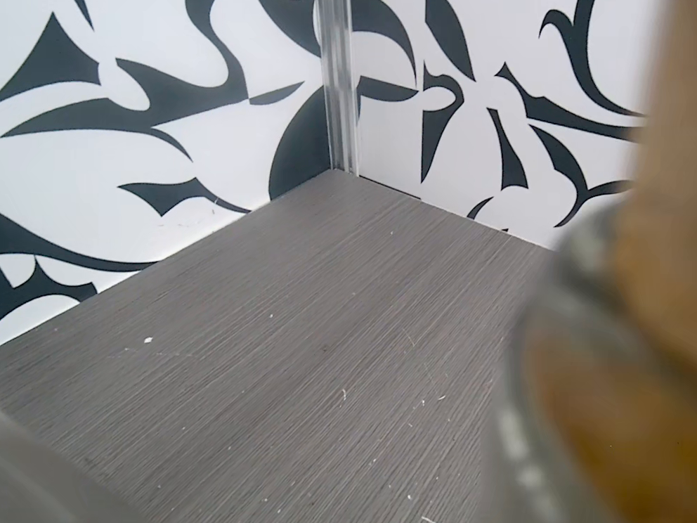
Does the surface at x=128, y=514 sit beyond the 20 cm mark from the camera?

Yes.

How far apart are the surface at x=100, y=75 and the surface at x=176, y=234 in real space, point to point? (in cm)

18.3 cm.

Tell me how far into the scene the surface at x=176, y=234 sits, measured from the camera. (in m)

0.655 m.

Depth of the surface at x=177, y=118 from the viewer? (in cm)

61.8 cm.

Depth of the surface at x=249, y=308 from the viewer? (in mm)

535 mm.

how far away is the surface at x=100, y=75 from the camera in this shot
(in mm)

547 mm.

